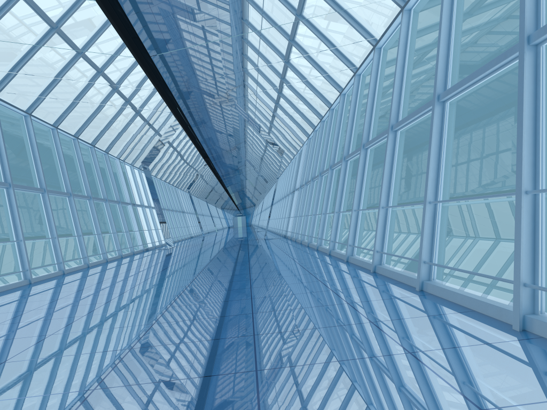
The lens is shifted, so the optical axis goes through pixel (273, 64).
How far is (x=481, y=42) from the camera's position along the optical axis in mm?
40465

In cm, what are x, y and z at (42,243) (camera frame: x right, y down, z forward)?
(-1421, 1105, 2781)

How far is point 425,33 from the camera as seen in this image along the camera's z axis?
3822cm

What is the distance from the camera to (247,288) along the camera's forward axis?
21.5ft

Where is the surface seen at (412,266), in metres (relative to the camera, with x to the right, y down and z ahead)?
(7.30, 10.64, 23.82)

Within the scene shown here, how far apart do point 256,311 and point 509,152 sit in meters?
35.9

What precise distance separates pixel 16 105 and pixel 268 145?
1079cm

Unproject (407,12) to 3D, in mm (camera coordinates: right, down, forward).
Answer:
(2543, -977, 8561)

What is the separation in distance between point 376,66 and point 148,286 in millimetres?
6402

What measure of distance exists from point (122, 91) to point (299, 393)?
7938 millimetres

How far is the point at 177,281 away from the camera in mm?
8177

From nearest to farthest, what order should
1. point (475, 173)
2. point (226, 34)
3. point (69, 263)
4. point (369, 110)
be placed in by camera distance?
1. point (226, 34)
2. point (369, 110)
3. point (69, 263)
4. point (475, 173)

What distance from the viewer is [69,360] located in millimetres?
3537

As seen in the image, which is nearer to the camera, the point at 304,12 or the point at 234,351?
the point at 234,351

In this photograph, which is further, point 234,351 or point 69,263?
point 69,263

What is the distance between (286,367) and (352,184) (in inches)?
788

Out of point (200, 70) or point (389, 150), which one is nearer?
point (389, 150)

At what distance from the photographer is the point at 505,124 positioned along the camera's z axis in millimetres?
36501

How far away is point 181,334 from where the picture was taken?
4033 millimetres

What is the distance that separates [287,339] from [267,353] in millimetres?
369

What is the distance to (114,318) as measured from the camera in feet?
16.7

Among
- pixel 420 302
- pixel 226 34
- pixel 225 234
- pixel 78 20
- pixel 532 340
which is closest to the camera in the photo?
pixel 532 340

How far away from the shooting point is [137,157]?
21.2 meters
